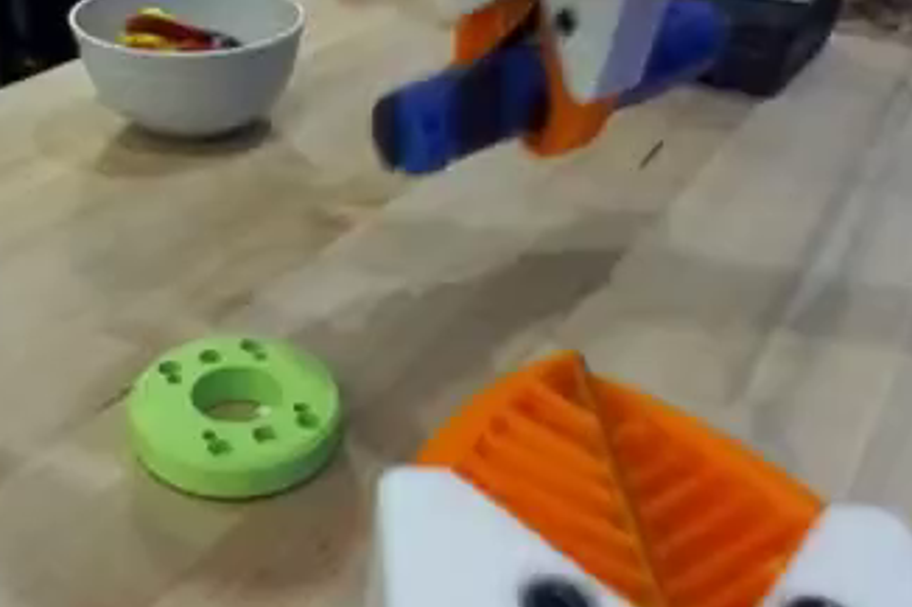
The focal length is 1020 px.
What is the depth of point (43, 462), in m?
0.42
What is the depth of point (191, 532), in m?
0.39
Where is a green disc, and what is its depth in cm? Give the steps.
Position in the image: (236, 412)
Endpoints: (130, 416), (339, 416)
Size in pixels = 339 - 130 = 209 px
Actual size: about 8.6 cm
Depth = focal length * actual size / size in pixels = 1020 * 8.6 / 209 = 42.0 cm
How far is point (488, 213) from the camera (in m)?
0.60
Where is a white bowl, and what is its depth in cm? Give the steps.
Position in the image: (186, 90)
Endpoints: (82, 57), (295, 57)
Size in pixels = 295 - 82 = 213 px
Actual size: about 13.1 cm
Depth = focal length * actual size / size in pixels = 1020 * 13.1 / 213 = 62.7 cm
